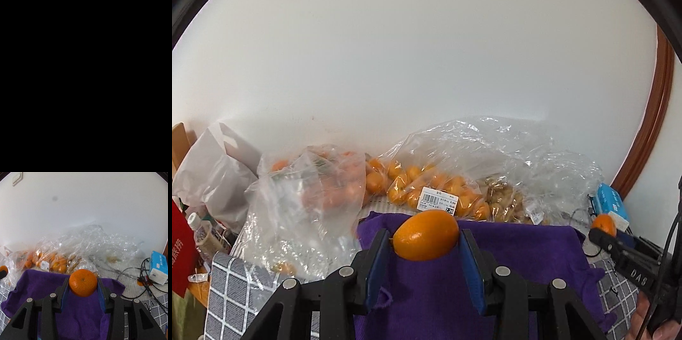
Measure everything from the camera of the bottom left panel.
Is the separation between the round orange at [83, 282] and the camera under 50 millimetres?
no
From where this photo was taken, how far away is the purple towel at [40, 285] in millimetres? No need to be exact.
246 millimetres
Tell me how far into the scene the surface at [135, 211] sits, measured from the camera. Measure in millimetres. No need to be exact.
229 millimetres
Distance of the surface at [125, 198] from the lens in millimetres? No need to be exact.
212 millimetres
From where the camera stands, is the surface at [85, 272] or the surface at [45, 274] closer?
the surface at [85, 272]
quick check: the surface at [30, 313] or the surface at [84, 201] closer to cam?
the surface at [30, 313]
